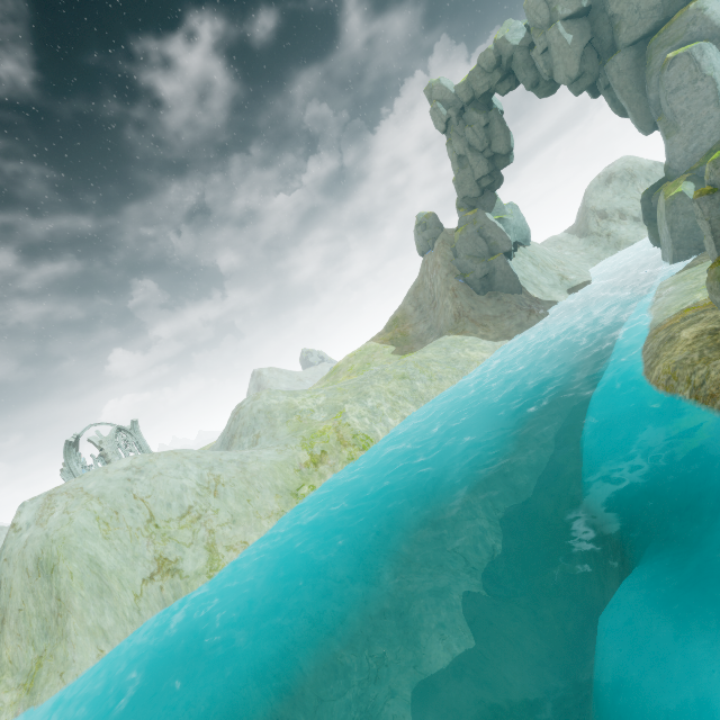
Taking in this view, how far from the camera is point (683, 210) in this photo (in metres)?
27.7

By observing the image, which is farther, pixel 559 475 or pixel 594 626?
pixel 559 475

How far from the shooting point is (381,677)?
49.0ft

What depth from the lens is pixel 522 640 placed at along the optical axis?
53.1 feet

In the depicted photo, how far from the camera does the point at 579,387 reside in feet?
95.1

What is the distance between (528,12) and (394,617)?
49.0 metres

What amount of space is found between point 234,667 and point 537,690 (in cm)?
1267

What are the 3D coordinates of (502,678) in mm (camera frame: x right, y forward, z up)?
(5766, 14586, -12922)

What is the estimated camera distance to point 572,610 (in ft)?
54.9

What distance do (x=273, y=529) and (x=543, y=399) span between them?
22.4m

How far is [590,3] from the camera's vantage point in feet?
103

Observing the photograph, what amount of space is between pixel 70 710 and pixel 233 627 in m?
7.51

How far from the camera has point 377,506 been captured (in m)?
22.8

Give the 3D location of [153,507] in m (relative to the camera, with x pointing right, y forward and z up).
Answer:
(-12.65, 22.06, -9.07)

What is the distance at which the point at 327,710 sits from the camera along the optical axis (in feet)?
48.5

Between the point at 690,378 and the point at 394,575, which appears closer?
the point at 690,378

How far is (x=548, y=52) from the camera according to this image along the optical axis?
3362 cm

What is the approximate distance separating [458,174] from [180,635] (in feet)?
165

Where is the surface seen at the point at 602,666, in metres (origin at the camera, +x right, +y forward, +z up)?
(6.05, 8.98, -7.65)

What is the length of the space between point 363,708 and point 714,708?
12736 millimetres

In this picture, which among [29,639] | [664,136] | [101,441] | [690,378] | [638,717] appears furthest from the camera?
[101,441]

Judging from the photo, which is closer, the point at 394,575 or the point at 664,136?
the point at 394,575

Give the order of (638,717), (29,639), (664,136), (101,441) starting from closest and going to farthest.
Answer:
(638,717), (29,639), (664,136), (101,441)
